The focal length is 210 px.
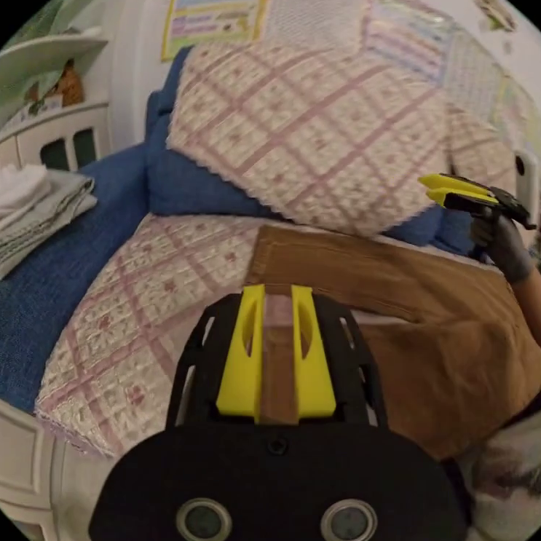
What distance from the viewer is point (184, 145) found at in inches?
29.62

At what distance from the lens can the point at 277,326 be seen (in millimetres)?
541

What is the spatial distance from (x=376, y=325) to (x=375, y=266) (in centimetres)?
28.5

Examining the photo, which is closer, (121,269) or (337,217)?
(121,269)

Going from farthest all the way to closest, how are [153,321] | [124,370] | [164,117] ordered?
[164,117] → [153,321] → [124,370]

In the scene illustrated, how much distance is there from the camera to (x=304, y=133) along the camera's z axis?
0.745 meters

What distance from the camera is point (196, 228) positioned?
2.839 feet

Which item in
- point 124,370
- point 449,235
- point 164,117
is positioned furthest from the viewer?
point 449,235

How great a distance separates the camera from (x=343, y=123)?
0.722 metres

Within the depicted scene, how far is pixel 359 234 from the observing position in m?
0.915

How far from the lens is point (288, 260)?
2.418 ft

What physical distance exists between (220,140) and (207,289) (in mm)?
606

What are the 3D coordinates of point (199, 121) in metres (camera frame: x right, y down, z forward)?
(-0.309, -0.639, 0.730)

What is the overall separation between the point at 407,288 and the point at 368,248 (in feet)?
0.829

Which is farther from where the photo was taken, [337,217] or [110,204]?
[337,217]

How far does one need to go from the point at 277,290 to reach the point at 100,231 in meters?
0.693

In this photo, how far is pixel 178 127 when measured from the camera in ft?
2.405

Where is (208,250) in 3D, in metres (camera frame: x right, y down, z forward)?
(-0.236, -0.077, 0.768)

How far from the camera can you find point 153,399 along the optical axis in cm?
37.7

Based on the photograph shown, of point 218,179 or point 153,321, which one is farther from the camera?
point 218,179

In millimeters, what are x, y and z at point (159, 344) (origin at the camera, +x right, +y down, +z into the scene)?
(-295, 190, 478)

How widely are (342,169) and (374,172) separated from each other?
0.152 meters

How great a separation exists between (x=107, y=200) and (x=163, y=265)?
14.04 inches
